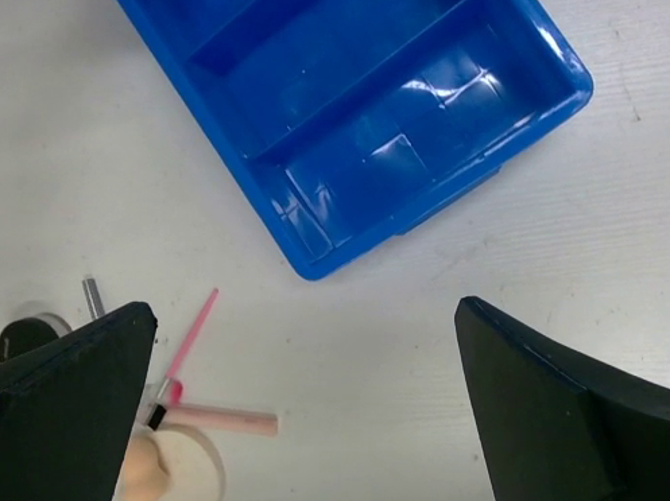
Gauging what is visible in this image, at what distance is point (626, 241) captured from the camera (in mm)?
366

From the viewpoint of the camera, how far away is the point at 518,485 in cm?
10.5

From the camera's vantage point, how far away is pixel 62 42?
17.06 inches

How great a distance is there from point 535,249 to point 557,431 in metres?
0.31

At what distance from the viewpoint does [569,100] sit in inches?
11.18

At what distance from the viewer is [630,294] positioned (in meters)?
0.37

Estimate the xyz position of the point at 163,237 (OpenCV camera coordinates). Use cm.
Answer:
(-14.2, -1.1, 43.7)

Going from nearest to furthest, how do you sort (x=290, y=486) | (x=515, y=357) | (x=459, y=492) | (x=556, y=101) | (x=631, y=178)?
(x=515, y=357) → (x=556, y=101) → (x=631, y=178) → (x=459, y=492) → (x=290, y=486)

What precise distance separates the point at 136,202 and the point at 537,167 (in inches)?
12.32

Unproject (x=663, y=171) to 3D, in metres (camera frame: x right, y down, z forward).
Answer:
(0.219, -0.053, 0.355)

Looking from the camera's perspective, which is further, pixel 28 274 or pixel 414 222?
pixel 28 274

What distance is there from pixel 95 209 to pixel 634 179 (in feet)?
1.36

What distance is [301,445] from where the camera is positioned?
436mm

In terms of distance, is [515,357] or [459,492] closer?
[515,357]

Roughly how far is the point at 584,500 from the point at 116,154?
0.43 m

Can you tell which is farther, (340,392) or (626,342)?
(340,392)

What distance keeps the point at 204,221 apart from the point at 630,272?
31.6 cm

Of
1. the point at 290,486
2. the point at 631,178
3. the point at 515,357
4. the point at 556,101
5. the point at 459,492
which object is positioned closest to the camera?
the point at 515,357

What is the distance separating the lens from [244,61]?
0.40m

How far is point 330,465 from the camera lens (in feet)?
1.42

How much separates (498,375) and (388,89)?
29.4cm

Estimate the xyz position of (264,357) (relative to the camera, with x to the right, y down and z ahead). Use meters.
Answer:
(-0.057, 0.087, 0.432)

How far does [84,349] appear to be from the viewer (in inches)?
4.18
